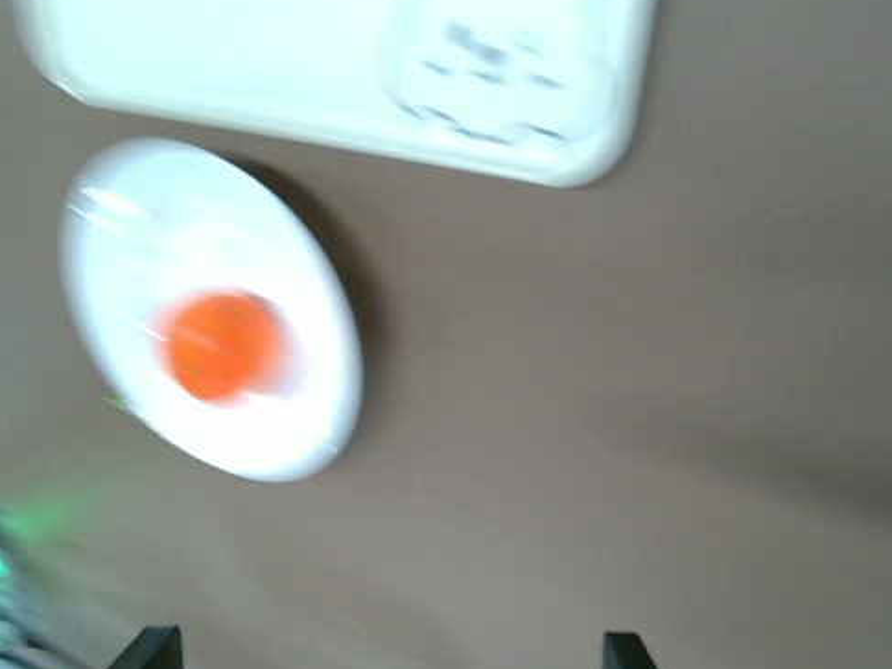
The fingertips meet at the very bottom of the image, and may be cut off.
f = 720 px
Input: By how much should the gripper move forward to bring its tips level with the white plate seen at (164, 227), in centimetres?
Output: 31.8 centimetres
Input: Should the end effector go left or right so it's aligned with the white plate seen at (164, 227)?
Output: Left
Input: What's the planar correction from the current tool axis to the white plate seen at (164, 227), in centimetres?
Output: 16.9 centimetres to the left, 12.9 centimetres up
